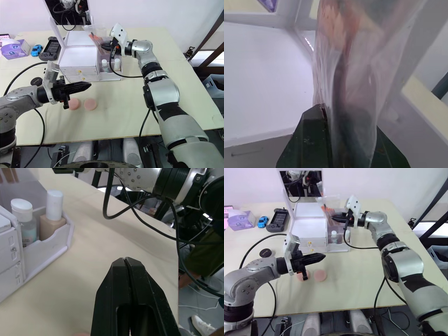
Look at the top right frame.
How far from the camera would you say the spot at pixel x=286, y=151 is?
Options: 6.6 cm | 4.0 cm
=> 6.6 cm
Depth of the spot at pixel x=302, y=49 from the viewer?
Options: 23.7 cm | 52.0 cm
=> 23.7 cm
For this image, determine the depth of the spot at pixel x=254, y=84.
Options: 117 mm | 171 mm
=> 171 mm
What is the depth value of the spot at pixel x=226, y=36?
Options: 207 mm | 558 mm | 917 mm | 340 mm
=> 207 mm
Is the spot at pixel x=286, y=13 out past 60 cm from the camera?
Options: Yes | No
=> No
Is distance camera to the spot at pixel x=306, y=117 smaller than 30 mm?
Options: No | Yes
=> No
